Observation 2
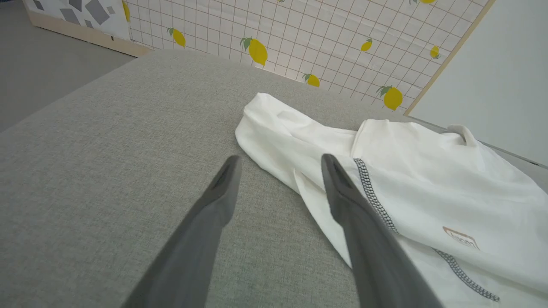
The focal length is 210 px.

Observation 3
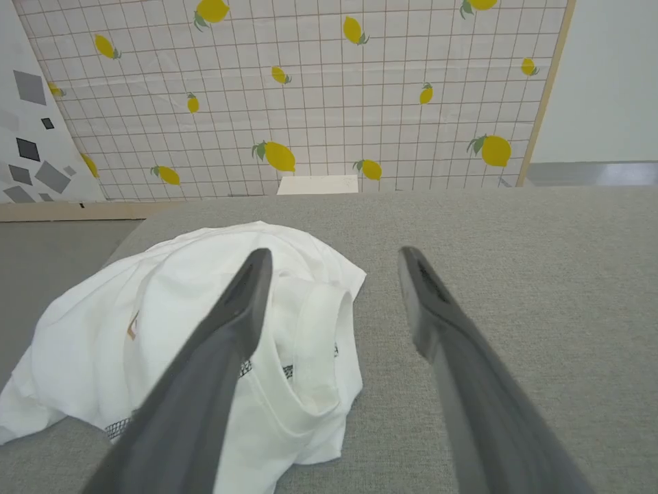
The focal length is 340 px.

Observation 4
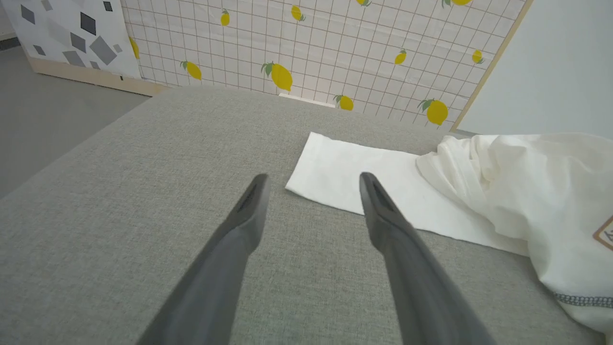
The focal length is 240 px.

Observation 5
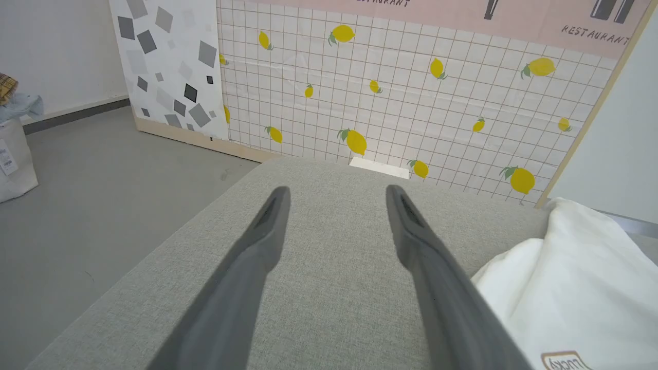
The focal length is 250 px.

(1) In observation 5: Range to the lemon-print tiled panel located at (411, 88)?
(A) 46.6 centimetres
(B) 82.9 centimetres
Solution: (B) 82.9 centimetres
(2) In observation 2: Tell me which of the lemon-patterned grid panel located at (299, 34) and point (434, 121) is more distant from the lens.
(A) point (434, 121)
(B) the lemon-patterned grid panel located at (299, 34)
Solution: (A) point (434, 121)
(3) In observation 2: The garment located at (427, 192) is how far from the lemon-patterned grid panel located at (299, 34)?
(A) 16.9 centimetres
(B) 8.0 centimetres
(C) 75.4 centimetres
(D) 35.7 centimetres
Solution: (C) 75.4 centimetres
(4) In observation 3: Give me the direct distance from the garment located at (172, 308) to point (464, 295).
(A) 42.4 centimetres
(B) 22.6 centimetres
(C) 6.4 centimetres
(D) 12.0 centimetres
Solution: (B) 22.6 centimetres
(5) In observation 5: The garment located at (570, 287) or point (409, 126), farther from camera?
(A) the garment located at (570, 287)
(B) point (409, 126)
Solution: (B) point (409, 126)
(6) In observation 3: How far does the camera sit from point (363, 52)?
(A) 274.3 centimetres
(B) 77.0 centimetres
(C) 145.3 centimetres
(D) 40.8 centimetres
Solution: (B) 77.0 centimetres
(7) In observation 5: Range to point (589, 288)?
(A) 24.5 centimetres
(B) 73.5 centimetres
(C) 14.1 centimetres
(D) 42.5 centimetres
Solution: (A) 24.5 centimetres
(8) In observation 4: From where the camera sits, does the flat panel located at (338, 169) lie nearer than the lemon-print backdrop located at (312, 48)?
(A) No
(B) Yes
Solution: (B) Yes
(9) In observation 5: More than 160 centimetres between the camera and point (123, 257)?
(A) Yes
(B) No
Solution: (B) No
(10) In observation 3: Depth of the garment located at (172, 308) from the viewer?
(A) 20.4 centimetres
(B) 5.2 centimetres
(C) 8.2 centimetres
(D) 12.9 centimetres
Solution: (A) 20.4 centimetres
